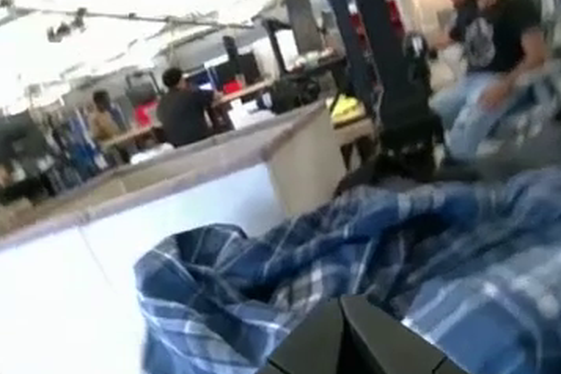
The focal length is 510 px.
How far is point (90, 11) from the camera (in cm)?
428.9
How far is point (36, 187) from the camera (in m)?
3.876
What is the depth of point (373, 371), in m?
0.080
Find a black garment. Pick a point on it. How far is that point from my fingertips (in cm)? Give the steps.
Where the fingertips would meet: pixel (343, 318), depth ≈ 11.0 cm
Black garment: pixel (489, 29), depth ≈ 257.5 cm
Forward = object depth - fingertip depth = 257.5 - 11.0 = 246.5 cm
Right of the fingertips ≈ 97.5 cm
Down from the fingertips ≈ -103.7 cm
Straight-line distance = √(forward² + right² + down²) = √(246.5² + 97.5² + (-103.7)²) = 284.6 cm
